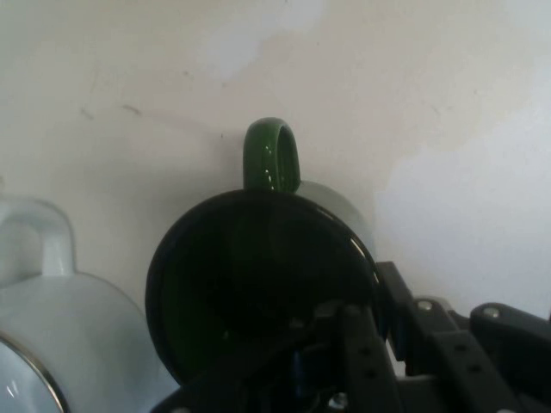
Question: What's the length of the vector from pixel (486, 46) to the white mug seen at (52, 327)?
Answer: Around 0.24 meters.

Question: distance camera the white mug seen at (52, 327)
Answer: About 0.22 meters from the camera.

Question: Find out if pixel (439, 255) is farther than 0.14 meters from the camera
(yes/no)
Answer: yes

